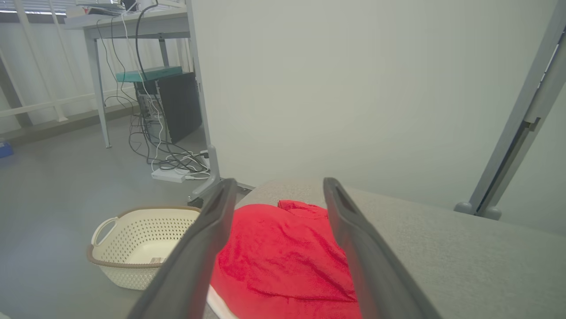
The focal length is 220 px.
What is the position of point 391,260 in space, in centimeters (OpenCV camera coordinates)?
(3.2, 2.7, 6.3)

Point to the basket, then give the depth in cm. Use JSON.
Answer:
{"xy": [142, 239], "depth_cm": 73.4}

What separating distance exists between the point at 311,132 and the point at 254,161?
0.282m

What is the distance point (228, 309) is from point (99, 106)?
1668 mm

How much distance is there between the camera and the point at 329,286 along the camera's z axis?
0.233m

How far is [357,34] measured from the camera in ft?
1.774

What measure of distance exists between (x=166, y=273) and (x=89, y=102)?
8.518ft

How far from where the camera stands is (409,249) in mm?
290

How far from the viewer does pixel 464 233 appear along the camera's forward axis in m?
0.320

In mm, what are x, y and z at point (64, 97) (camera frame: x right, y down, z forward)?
(-1770, -588, 1687)

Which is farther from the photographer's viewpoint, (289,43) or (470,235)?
(289,43)

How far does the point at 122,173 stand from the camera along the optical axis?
1205 millimetres

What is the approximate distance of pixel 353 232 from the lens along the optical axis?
0.237 feet

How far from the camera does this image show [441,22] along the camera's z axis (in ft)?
1.518

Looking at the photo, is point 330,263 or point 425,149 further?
point 425,149

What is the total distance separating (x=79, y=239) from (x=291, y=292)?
0.952 meters

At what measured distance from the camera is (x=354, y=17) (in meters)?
0.527

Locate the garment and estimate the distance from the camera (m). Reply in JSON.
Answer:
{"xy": [283, 261], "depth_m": 0.254}

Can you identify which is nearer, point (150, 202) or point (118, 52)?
point (150, 202)
